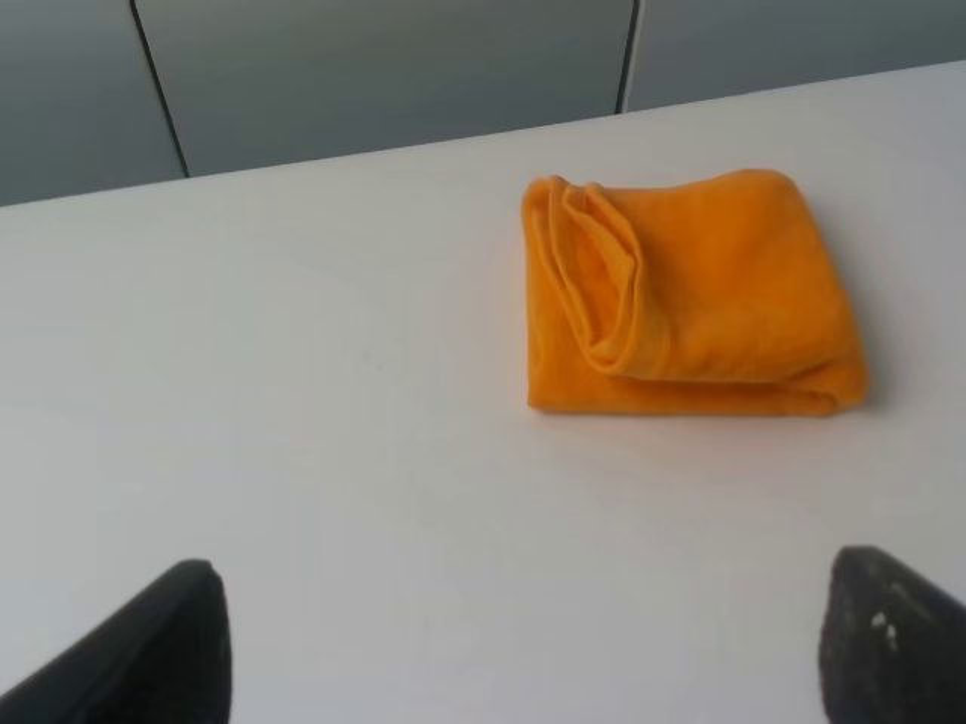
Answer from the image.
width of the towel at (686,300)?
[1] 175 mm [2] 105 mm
1

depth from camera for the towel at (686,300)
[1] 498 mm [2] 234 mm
1

